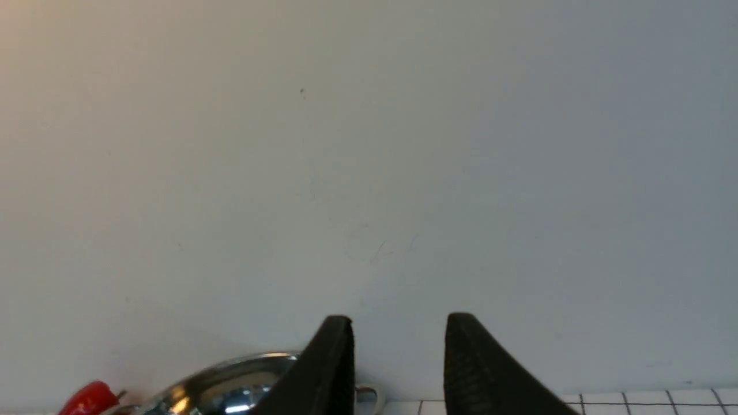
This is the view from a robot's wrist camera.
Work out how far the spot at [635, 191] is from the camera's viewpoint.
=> About 55.0 cm from the camera.
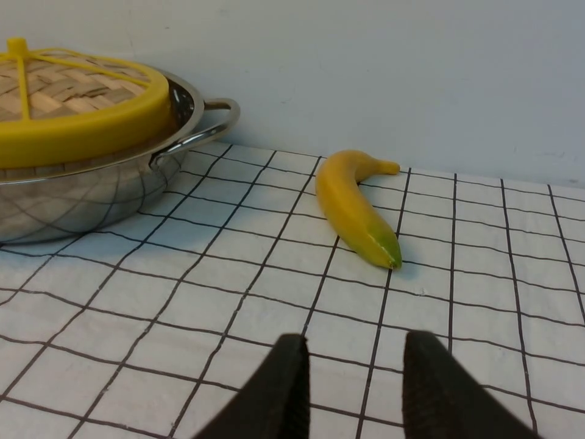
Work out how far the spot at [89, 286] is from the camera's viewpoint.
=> About 41.4 cm from the camera.
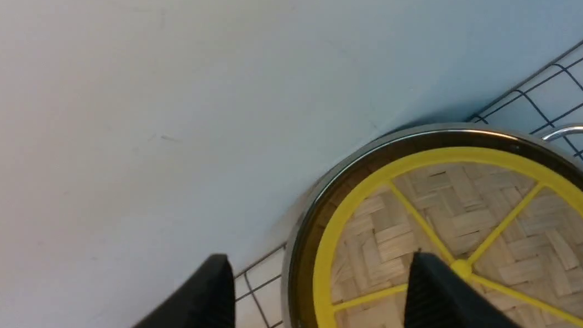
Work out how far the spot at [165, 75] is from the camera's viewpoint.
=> About 24.1 cm from the camera.
